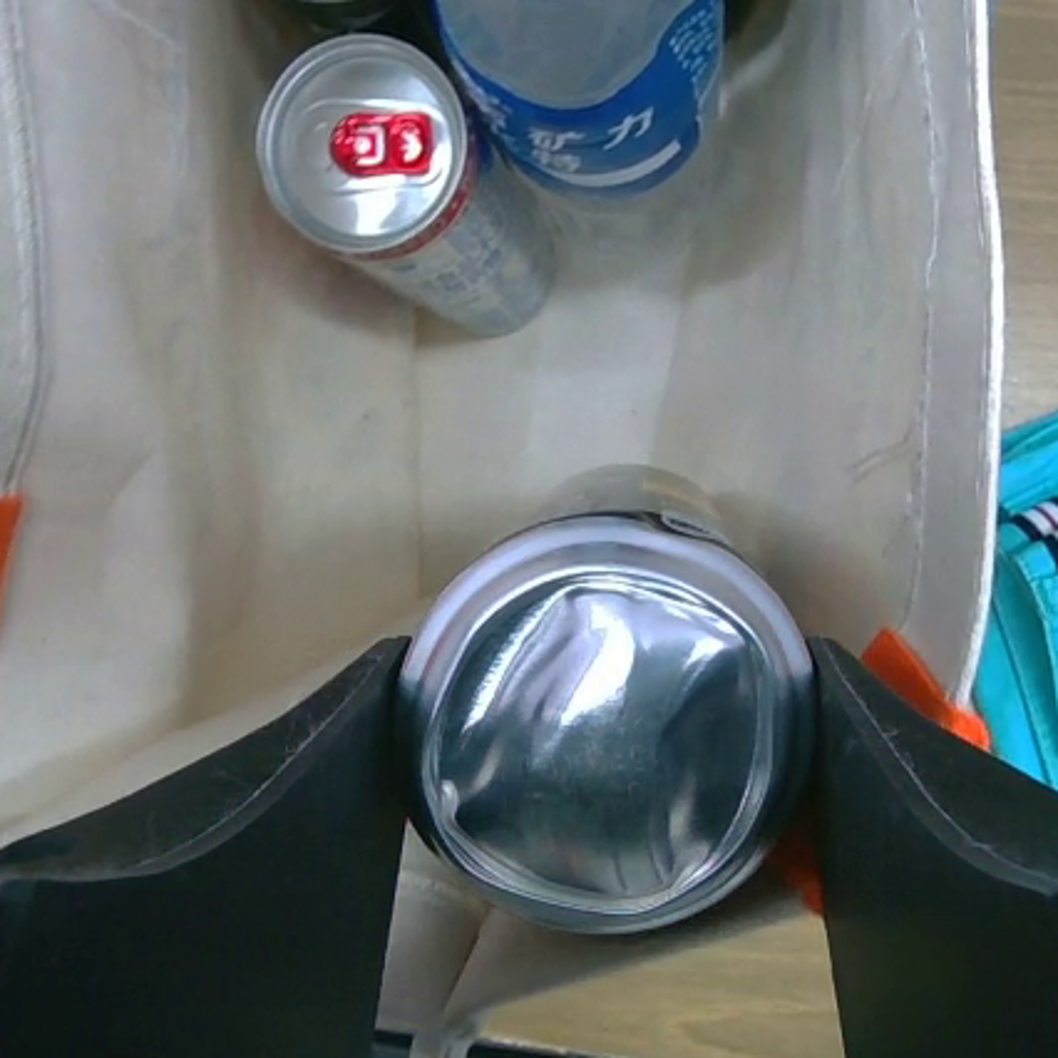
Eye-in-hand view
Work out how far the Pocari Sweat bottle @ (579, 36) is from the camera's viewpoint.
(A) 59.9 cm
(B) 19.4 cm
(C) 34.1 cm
B

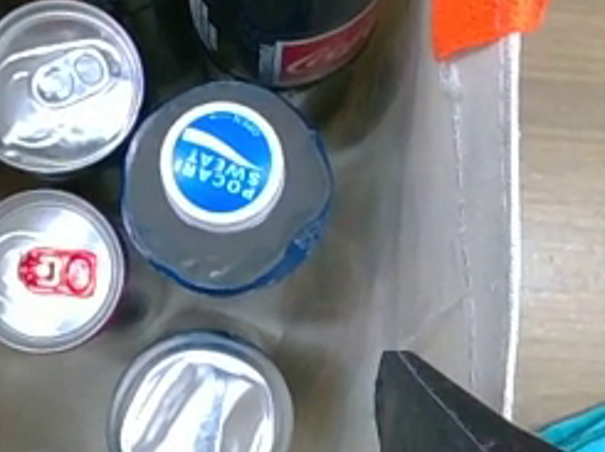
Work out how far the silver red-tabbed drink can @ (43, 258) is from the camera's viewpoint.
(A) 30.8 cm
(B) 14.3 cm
A

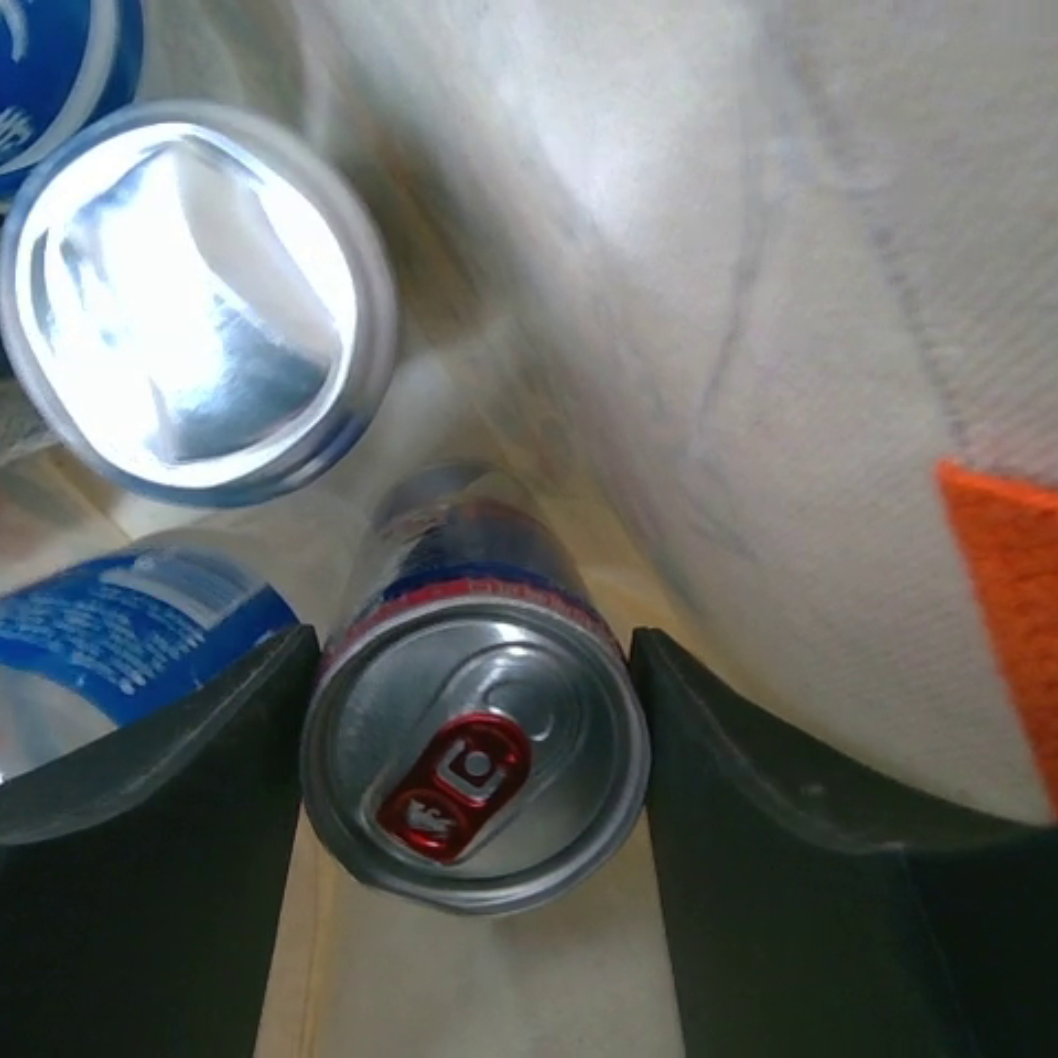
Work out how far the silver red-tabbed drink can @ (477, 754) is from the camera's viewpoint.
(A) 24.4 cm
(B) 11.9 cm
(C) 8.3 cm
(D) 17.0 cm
B

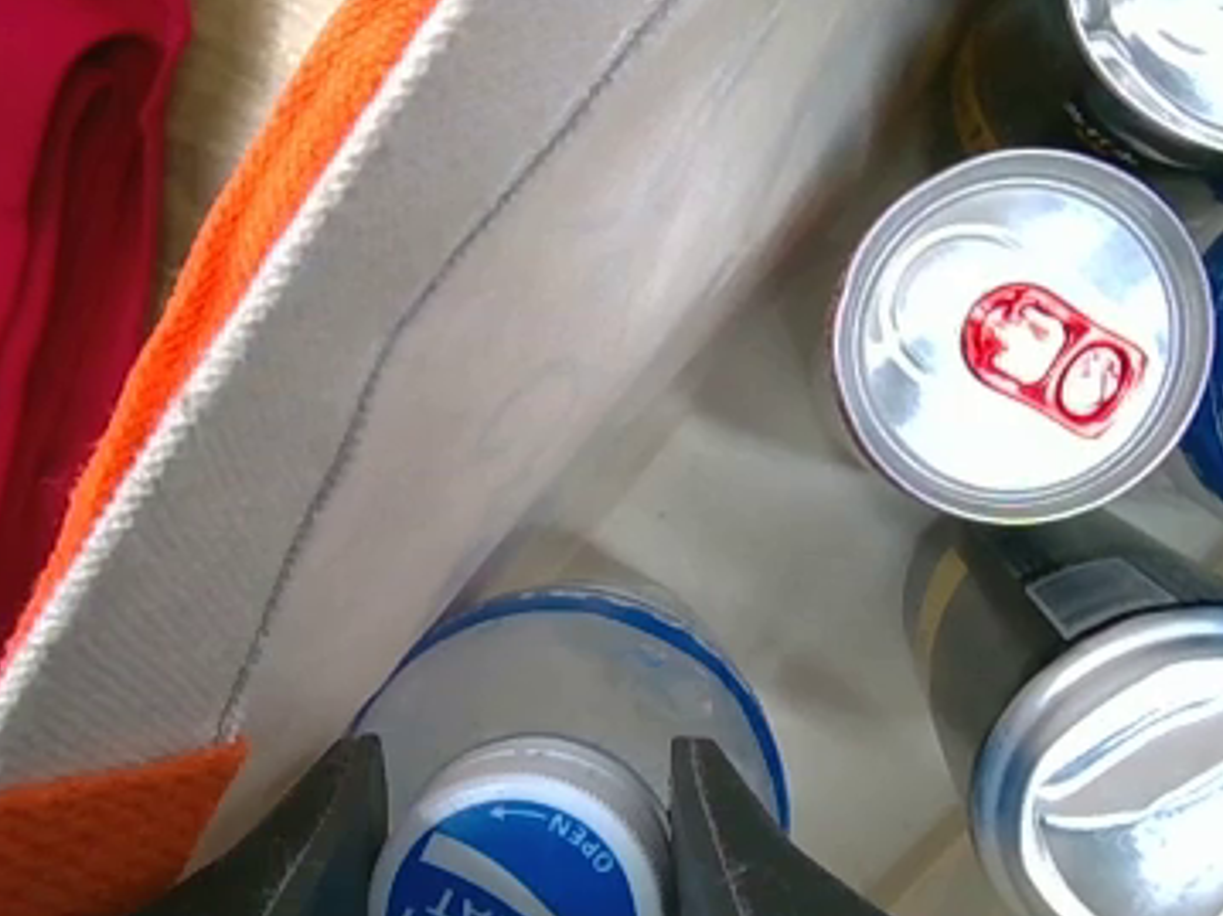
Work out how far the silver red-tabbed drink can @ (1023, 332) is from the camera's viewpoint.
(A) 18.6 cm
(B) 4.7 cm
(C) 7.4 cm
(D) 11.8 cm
A

